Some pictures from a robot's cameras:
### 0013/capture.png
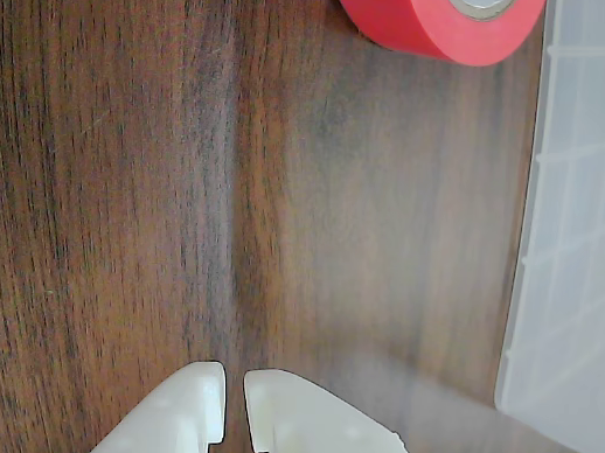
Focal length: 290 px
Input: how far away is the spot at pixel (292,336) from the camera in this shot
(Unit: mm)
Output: 156
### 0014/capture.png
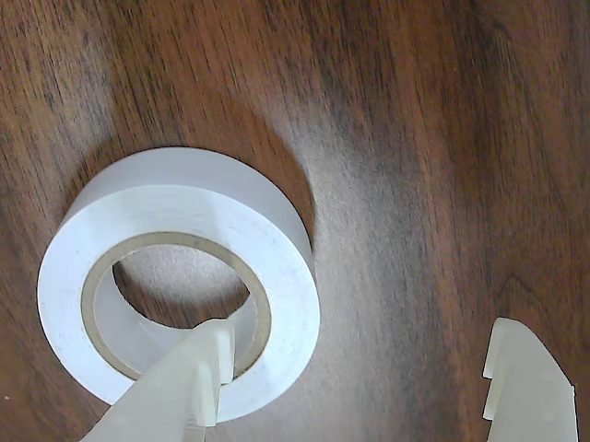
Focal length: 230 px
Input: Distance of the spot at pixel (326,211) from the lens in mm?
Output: 121
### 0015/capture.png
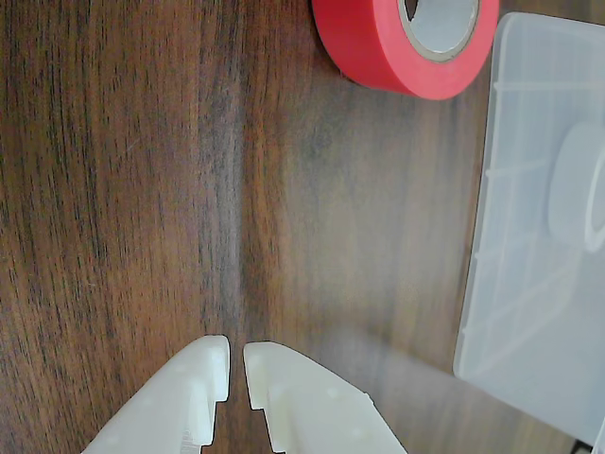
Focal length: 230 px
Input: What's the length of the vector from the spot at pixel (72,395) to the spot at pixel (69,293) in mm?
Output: 56
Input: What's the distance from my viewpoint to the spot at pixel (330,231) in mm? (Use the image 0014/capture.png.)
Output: 124
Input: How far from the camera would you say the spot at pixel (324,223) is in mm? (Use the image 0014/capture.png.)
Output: 122
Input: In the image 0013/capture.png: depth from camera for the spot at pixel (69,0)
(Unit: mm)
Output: 93
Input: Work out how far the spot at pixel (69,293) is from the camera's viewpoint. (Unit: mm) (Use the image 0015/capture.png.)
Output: 107
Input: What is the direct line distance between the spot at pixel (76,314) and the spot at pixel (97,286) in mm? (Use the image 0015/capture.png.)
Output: 16
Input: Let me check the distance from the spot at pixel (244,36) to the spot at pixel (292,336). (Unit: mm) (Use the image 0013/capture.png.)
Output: 144
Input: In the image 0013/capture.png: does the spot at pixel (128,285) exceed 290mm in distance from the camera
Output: No
